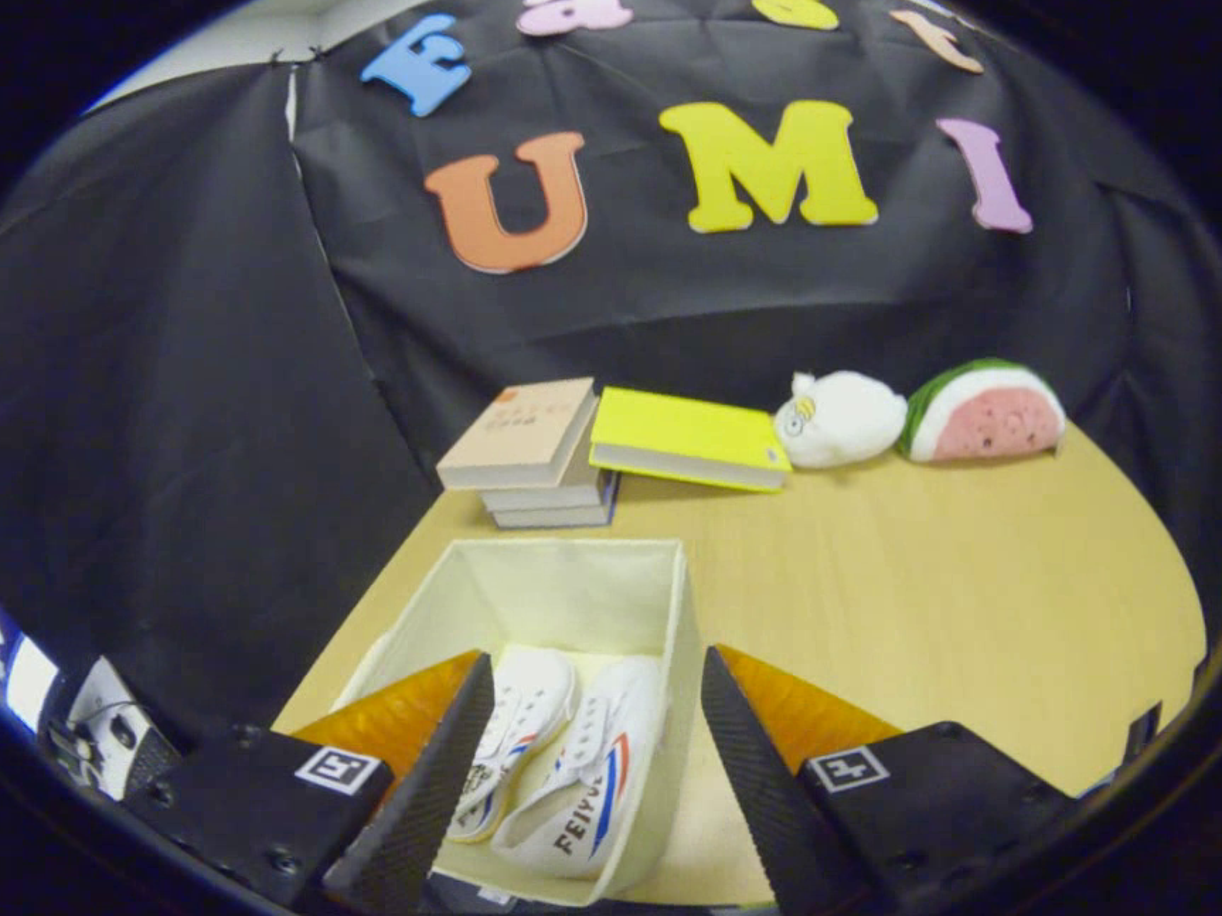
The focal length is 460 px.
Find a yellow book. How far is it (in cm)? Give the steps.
Position in the image: (667, 436)
Edge pixels: (593, 425), (785, 456)
Size in pixels = sqrt((785 - 593)**2 + (456 - 425)**2) = 194 px
Physical size ~ 26.7 cm
Depth = focal length * physical size / size in pixels = 460 * 26.7 / 194 = 63.3 cm
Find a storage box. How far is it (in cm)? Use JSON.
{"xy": [579, 596], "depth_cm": 34.9}
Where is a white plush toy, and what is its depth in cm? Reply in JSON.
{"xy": [837, 422], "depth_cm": 55.2}
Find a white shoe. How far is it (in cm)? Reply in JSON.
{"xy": [611, 745], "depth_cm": 29.8}
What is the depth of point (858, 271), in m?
0.679
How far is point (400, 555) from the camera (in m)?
0.624
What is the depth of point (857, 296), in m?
0.708
